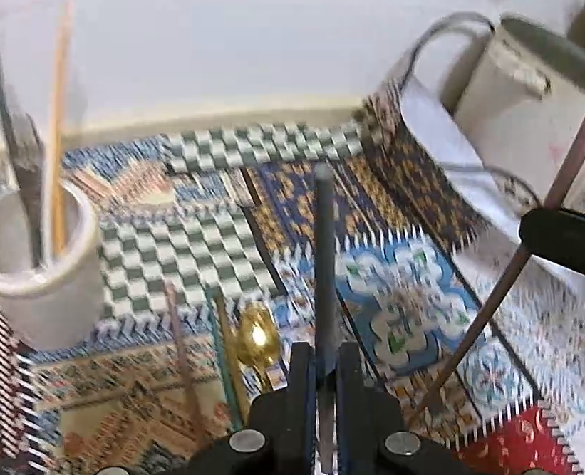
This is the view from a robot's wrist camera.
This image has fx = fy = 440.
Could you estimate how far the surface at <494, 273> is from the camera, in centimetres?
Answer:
39.7 cm
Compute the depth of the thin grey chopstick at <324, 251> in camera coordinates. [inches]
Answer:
5.3 in
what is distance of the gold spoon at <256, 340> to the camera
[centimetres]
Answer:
30.0 cm
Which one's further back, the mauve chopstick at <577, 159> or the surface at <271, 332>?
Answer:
the surface at <271, 332>
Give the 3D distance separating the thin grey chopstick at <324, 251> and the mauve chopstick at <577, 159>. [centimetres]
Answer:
11.1 cm
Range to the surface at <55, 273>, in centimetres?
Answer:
22.0 cm
